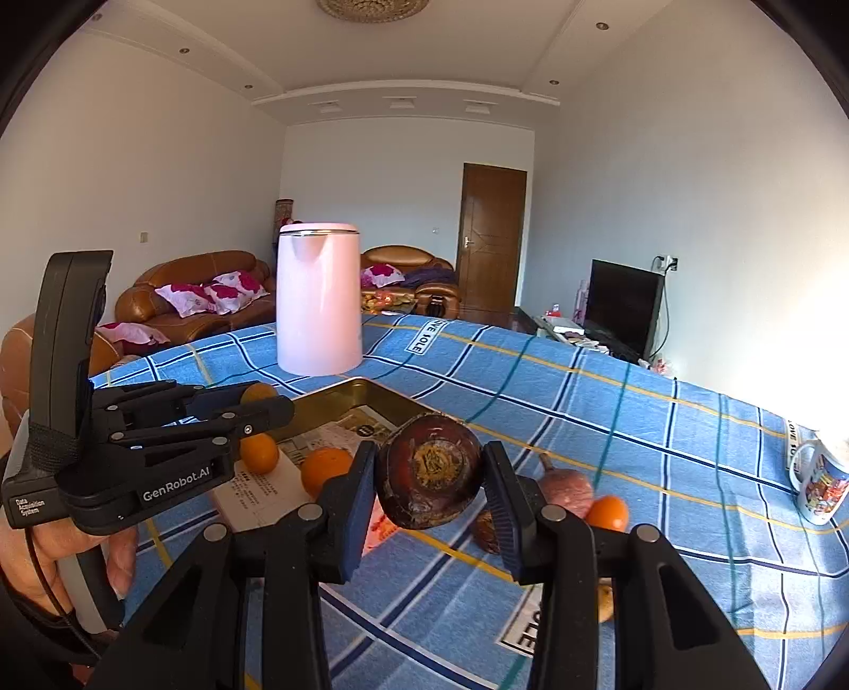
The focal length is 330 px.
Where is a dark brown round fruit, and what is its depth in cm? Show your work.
Position in the image: (429, 470)
Edge pixels: (385, 514), (469, 430)
Size in the image = √((469 − 385)² + (514 − 430)²) = 119 px
Actual size ≈ 4.1 cm
Distance from the camera = focal length × actual size / size in the image = 330 × 4.1 / 119 = 11.4 cm
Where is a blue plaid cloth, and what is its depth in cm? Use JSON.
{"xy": [694, 458], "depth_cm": 28.0}
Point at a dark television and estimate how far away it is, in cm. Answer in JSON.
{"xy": [623, 300], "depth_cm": 155.6}
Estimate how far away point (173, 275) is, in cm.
192.9
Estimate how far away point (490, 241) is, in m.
4.18
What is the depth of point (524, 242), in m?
4.17
